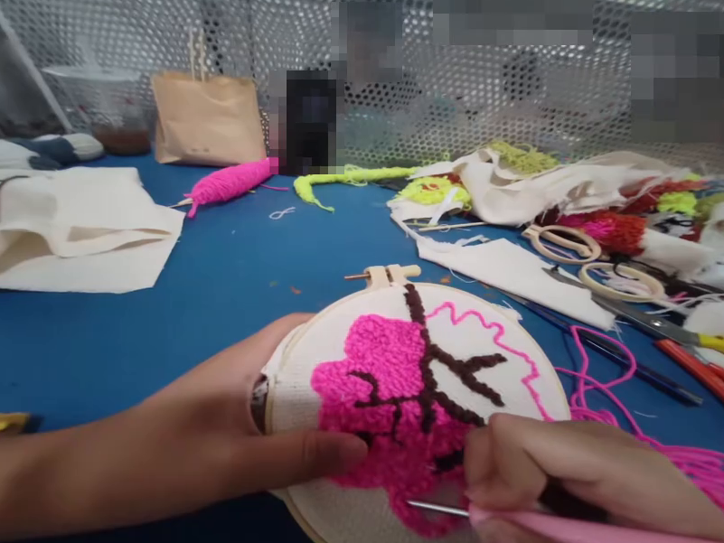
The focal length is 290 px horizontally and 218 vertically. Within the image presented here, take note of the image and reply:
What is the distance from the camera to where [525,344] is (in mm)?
179

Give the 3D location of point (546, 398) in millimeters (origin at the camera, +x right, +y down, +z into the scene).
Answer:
(98, 90, 168)

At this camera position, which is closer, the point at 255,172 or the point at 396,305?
the point at 396,305

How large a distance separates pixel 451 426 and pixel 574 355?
15.4 cm

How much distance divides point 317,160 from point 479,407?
16.50 inches

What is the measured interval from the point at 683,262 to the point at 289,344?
42.1 cm

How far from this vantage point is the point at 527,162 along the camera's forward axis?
43.3 centimetres

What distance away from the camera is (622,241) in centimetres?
34.5

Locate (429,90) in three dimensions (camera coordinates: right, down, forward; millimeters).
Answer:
(447, -1603, 1922)

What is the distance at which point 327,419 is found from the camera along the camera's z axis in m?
0.126

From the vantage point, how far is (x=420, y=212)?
37.4cm

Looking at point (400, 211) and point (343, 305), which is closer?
point (343, 305)

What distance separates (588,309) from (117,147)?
61.8cm

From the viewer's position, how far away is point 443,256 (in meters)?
0.312

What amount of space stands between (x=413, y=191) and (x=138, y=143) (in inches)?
15.86

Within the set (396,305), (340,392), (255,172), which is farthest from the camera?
(255,172)

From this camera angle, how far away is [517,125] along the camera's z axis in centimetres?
246.1

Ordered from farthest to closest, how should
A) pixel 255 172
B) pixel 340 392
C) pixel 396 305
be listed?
1. pixel 255 172
2. pixel 396 305
3. pixel 340 392

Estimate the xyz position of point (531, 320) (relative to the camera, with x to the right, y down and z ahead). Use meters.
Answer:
(0.144, 0.055, 0.265)

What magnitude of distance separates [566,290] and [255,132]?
45.1cm

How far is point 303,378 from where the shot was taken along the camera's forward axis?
12.8 cm

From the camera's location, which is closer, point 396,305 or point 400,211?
point 396,305

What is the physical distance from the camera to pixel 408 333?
6.06 inches
